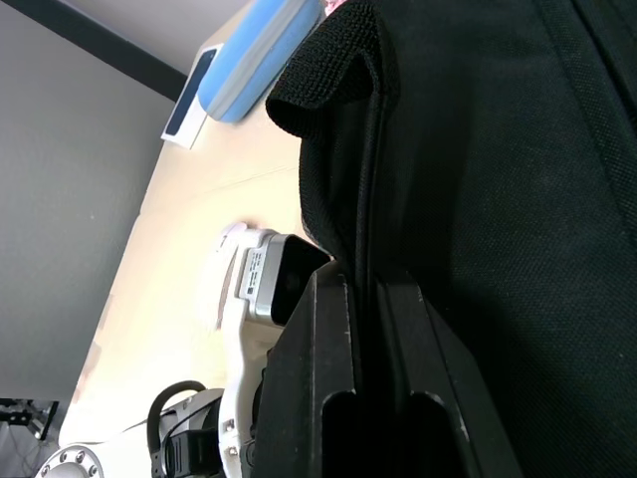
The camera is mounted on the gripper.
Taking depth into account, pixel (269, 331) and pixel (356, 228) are 3.8 inches apart.
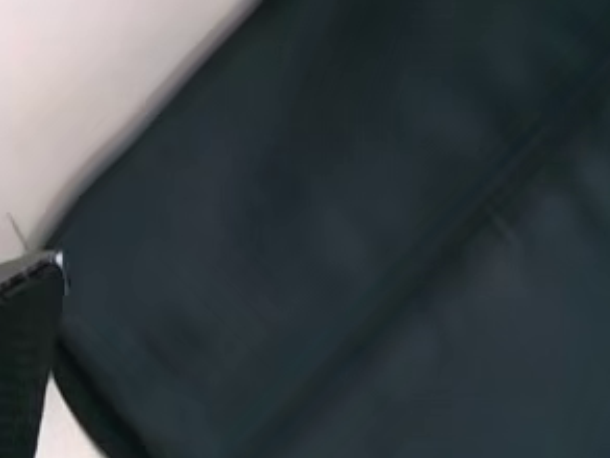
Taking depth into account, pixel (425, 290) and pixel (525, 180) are 1.4 inches apart.
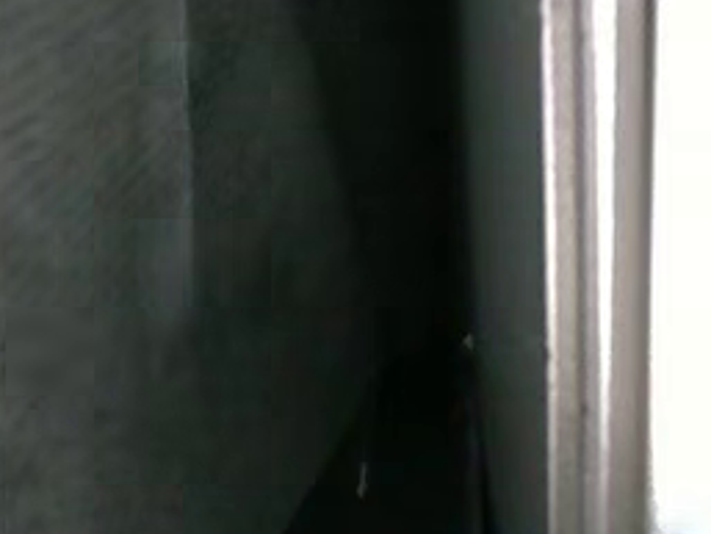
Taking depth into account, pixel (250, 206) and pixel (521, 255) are 1.3 inches apart.
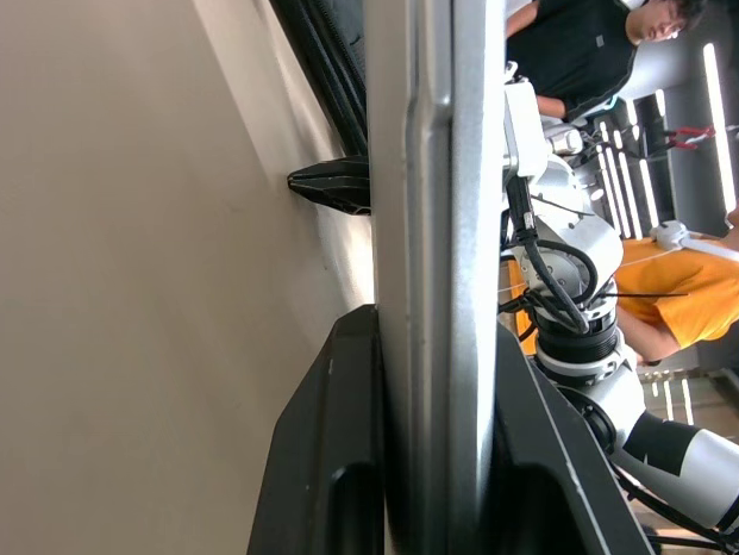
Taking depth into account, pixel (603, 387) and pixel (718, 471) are 4.1 inches apart.
